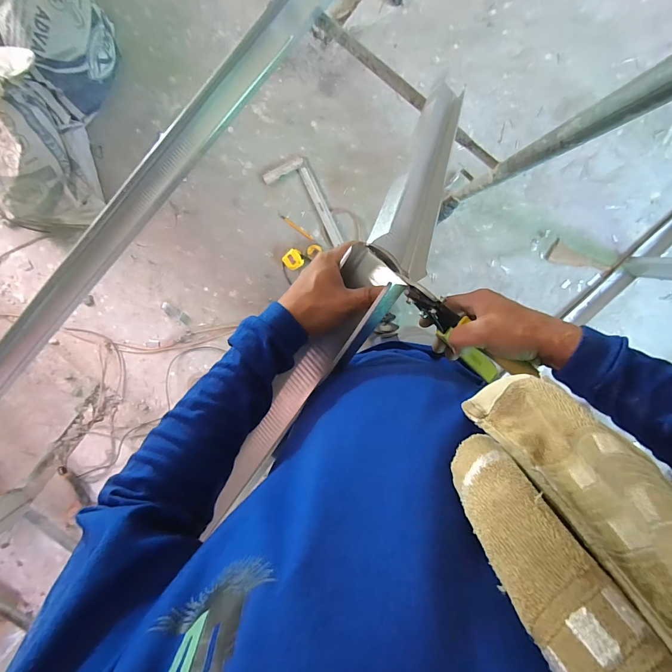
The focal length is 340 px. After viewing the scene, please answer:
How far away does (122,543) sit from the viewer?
231 mm

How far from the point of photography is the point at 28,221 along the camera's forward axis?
1.163 meters

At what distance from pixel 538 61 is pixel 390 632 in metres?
1.516

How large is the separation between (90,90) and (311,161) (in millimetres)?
740

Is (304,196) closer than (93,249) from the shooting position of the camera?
No

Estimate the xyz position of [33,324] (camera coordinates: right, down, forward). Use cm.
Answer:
(-70.9, -2.7, 80.3)

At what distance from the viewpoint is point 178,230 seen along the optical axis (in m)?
1.282

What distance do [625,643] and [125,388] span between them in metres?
1.589

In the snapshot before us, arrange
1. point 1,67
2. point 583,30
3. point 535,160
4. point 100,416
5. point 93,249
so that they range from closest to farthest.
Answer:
point 535,160, point 93,249, point 1,67, point 583,30, point 100,416

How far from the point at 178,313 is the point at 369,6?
4.015 ft

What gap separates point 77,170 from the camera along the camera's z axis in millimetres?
1148

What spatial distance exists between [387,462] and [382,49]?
139.5 cm

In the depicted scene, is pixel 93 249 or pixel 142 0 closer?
pixel 93 249

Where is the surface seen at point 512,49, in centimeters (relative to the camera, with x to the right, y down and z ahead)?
(56.5, -91.4, 109.5)

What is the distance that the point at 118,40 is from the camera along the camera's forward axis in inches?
44.19

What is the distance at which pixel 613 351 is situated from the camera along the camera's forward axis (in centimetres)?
30.6

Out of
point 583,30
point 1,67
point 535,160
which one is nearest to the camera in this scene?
point 535,160

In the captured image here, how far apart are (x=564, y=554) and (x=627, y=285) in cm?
144.4

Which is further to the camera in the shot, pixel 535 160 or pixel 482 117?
pixel 482 117

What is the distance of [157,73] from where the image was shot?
116.1 centimetres

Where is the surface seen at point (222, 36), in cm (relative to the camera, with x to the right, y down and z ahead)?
(-37.6, -99.8, 114.2)

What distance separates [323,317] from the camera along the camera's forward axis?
1.203 feet

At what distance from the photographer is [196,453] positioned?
12.32 inches
